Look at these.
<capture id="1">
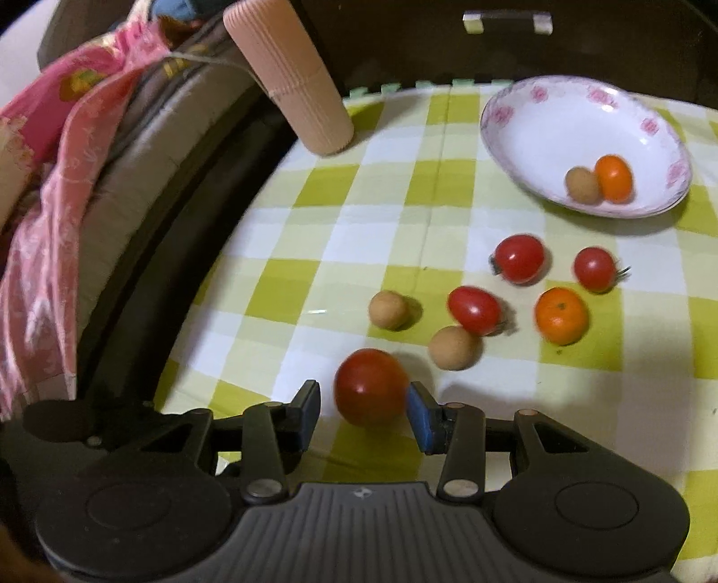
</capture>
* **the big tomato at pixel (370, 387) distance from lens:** 5.9 inches.
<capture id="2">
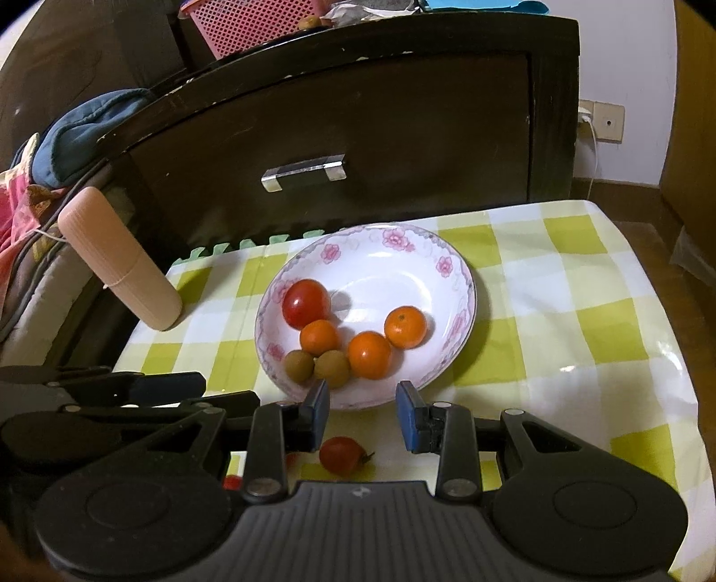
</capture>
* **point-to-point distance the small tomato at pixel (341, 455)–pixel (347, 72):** 11.9 inches.
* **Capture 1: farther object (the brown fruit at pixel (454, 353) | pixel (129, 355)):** Pixel (129, 355).
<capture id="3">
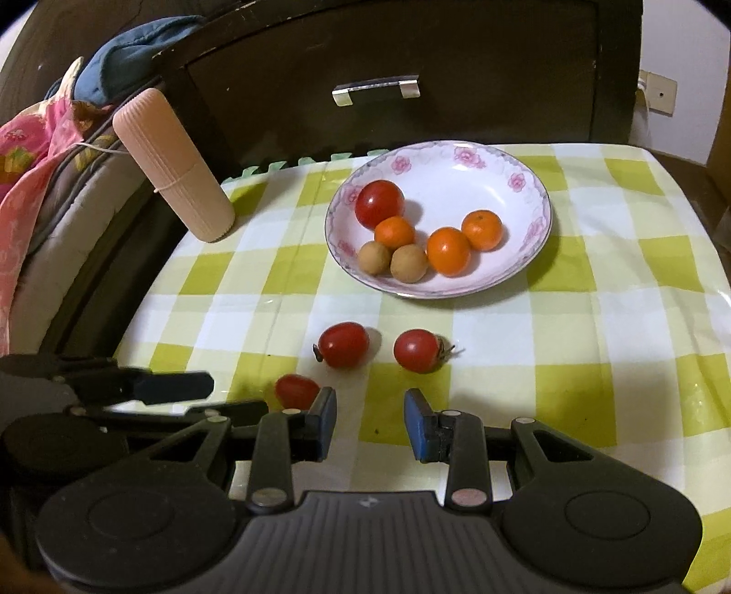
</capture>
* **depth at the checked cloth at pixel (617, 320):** 7.7 inches.
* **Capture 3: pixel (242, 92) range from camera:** 12.7 inches.
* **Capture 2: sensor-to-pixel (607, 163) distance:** 22.3 inches.
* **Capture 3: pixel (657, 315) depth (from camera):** 7.2 inches.
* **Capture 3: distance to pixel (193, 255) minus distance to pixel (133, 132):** 5.4 inches.
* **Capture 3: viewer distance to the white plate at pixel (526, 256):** 8.2 inches.
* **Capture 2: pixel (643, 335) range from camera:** 7.8 inches.
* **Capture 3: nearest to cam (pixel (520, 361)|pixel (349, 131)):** Pixel (520, 361).
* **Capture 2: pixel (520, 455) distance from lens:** 2.5 inches.
